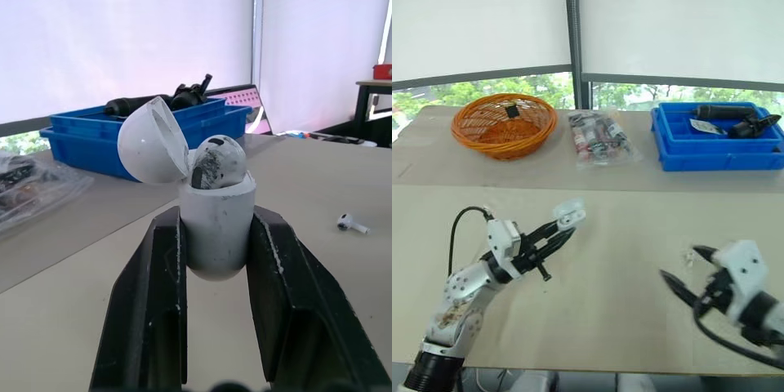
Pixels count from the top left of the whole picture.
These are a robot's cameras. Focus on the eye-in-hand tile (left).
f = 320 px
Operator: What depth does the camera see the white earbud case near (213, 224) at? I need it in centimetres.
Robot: 7.8 centimetres
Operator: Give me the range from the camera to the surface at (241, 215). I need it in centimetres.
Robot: 7.9 centimetres
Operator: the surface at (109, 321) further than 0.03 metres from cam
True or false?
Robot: True
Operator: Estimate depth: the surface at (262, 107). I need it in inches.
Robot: 50.2 inches
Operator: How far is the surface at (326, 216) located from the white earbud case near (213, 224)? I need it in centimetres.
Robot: 28.8 centimetres
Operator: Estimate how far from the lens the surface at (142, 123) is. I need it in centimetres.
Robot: 7.4 centimetres
